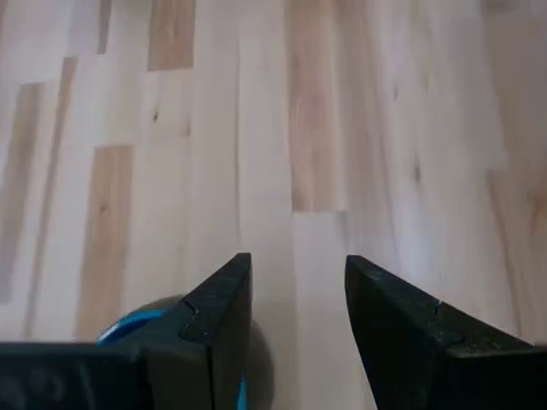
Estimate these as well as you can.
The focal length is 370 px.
Question: Does the spot at pixel (95,308) appear deeper in the image than the spot at pixel (78,105)? Answer yes or no.
Answer: no

Question: Tell me the distance from the viewpoint to the spot at pixel (385,227). No need to be exact. Spell it out.
Answer: two hundred ninety-seven millimetres

Question: distance camera the spot at pixel (8,232)
No need to be exact. Spell it out.
Answer: three hundred twenty-nine millimetres

Question: Compare the depth of the spot at pixel (68,74) and the spot at pixel (276,214); which is closer to the camera?
Answer: the spot at pixel (276,214)

Question: Please tell me the depth of the spot at pixel (481,29) as seen from the camera. No need to be exact. Spell it out.
Answer: three hundred forty-one millimetres

